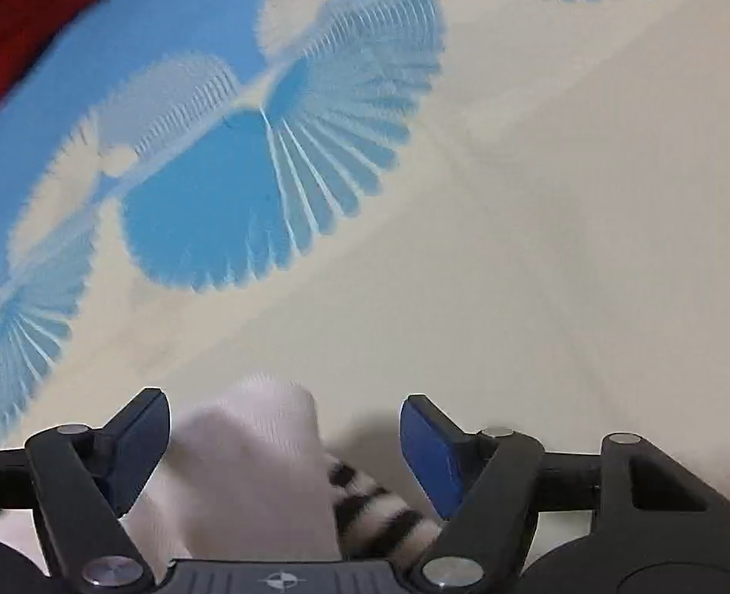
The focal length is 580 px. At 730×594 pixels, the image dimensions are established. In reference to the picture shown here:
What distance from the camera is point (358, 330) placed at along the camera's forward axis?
0.25m

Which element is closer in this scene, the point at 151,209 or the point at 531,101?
the point at 531,101

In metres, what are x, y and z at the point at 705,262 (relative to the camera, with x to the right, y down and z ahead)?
(0.129, -0.011, 0.190)

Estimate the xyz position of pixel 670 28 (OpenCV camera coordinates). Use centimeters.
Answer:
(15.5, -12.7, 23.4)

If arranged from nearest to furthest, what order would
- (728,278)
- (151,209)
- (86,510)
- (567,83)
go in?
(86,510)
(728,278)
(567,83)
(151,209)

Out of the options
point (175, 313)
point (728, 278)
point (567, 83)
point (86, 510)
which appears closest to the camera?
point (86, 510)

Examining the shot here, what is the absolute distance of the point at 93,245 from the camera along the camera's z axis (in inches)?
15.79

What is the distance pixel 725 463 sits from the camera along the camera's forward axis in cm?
16.1

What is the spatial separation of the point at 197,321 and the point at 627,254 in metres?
0.22

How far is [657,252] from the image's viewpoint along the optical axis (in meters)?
0.20

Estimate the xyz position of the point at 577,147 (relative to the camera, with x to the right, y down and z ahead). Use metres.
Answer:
(0.095, -0.064, 0.237)

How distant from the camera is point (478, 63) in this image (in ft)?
0.93

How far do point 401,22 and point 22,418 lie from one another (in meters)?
0.38

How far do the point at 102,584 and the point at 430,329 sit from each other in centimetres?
19.4

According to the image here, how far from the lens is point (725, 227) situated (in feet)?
0.63

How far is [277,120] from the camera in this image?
0.35 meters

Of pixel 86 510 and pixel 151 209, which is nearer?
pixel 86 510

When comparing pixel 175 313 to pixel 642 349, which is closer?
pixel 642 349

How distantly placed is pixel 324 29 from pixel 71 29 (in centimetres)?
52.5

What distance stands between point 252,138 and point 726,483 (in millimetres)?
318

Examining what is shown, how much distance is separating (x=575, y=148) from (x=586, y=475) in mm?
185

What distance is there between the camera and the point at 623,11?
251mm

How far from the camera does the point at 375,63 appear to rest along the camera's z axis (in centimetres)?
32.5
